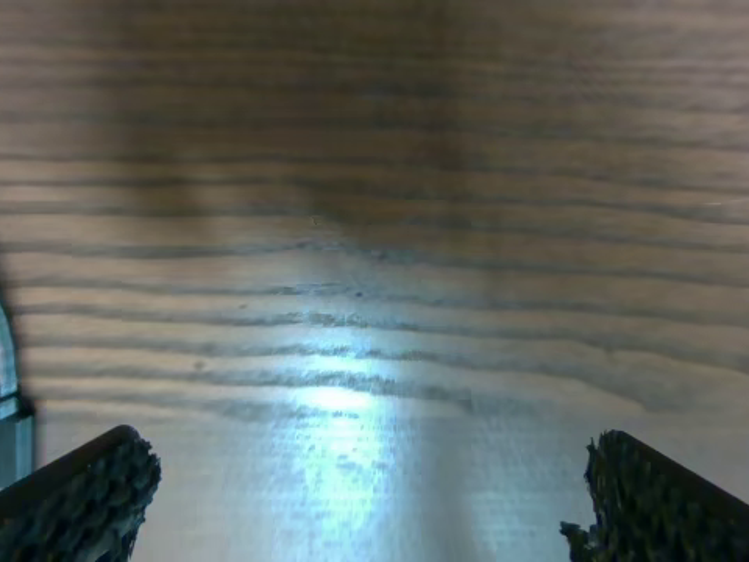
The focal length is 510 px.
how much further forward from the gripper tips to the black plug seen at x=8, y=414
about 5.2cm
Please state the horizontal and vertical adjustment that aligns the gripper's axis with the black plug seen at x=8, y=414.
11.5cm left and 3.5cm down
